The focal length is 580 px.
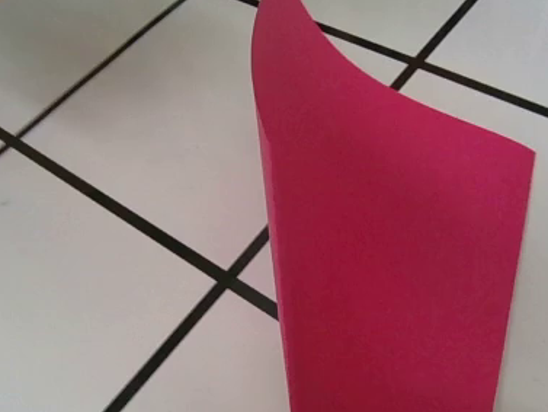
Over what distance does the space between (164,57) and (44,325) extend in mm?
109

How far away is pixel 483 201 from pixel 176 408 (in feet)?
0.323

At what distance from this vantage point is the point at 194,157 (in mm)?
186

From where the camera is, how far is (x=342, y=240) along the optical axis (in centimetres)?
15.4

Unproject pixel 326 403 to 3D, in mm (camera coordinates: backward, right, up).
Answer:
(-129, 12, -46)

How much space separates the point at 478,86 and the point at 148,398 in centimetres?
13.8

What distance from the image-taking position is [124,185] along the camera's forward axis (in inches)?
7.22

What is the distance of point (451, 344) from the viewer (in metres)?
0.135

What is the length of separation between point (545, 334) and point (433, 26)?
0.119m

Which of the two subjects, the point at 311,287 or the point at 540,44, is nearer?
the point at 311,287

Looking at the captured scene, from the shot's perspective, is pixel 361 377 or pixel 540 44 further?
pixel 540 44

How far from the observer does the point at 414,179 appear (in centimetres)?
16.3

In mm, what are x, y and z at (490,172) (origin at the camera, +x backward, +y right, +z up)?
(-163, 62, 9)

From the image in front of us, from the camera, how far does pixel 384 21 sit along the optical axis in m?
0.213

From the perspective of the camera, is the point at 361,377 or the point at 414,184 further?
the point at 414,184

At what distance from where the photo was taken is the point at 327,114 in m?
0.181

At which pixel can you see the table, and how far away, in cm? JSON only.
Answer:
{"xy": [13, 341], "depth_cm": 15.5}

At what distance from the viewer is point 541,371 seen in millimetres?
130

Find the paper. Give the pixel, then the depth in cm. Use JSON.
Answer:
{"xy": [391, 283], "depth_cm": 14.5}
